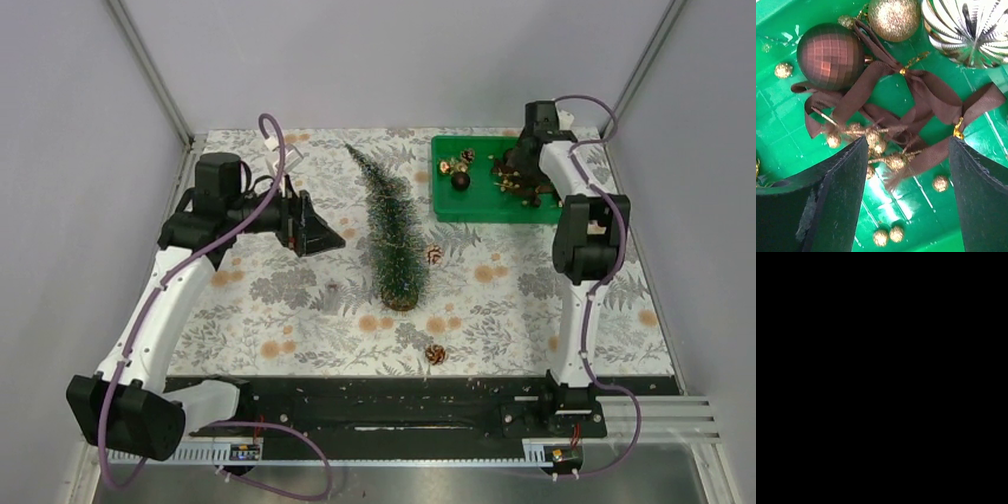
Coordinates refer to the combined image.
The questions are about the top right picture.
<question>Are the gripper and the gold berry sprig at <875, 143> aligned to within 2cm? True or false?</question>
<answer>false</answer>
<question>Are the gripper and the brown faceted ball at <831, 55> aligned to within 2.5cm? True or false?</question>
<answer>false</answer>
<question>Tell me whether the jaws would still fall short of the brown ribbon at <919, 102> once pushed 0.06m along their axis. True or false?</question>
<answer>false</answer>
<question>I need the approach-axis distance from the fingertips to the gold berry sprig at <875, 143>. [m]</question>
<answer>0.019m</answer>
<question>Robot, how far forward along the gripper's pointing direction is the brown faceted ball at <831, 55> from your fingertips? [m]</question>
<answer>0.046m</answer>
